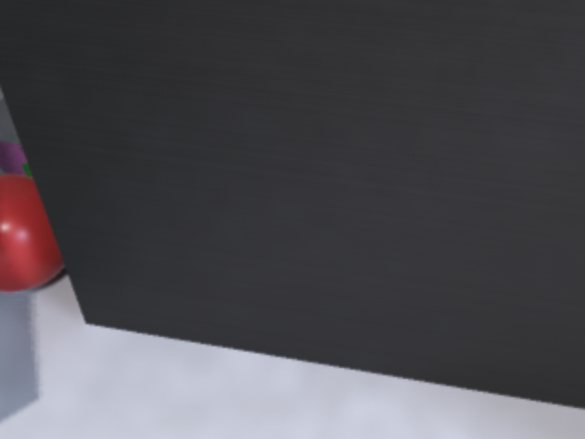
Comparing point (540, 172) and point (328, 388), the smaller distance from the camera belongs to point (540, 172).
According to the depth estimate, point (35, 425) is 44.6 cm from the camera.
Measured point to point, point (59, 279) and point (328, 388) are 18.6 cm apart.
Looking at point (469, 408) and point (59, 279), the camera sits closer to point (469, 408).
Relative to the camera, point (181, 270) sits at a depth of 45.4 cm.
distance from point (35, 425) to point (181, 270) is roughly 9.8 cm
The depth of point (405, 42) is 33.8 cm.
